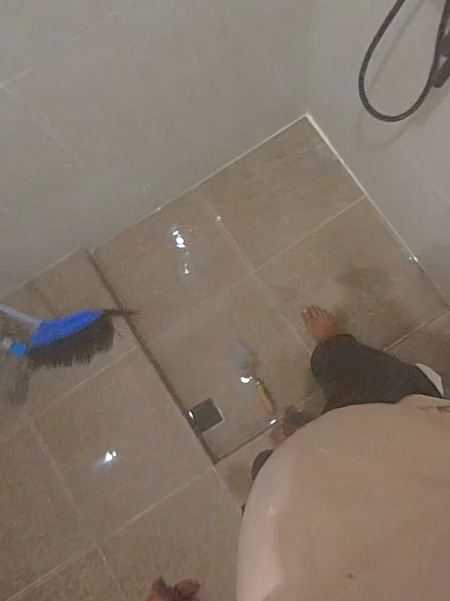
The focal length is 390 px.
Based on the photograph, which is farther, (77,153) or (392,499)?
(77,153)

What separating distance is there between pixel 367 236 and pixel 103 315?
1008 mm

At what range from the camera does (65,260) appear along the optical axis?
1497 millimetres

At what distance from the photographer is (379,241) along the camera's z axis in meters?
1.410

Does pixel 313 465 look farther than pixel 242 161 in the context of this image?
No

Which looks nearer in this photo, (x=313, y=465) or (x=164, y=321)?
(x=313, y=465)

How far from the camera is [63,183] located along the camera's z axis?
1277 mm

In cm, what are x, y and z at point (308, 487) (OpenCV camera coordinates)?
(7.3, 16.4, 34.4)

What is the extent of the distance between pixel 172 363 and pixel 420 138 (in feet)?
3.764

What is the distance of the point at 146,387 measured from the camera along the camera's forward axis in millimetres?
1540

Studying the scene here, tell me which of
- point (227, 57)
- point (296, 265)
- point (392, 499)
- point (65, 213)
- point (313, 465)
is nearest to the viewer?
point (392, 499)

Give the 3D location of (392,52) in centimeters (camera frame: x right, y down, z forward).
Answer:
(36.6, -54.2, 85.5)

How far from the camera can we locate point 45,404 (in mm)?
1376

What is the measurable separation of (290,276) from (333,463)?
121.0 centimetres

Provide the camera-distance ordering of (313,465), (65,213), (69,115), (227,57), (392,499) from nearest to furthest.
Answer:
1. (392,499)
2. (313,465)
3. (69,115)
4. (227,57)
5. (65,213)

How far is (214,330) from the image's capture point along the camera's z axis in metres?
1.592

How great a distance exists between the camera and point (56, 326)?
1.281m

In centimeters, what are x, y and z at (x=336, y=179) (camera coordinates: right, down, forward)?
(43.6, -47.4, 153.4)

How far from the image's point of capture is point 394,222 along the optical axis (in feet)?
4.527

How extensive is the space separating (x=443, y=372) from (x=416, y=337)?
0.144 meters

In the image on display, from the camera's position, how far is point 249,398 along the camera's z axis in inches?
58.98

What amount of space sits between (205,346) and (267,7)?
3.685 ft

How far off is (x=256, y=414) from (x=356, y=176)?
0.947 metres
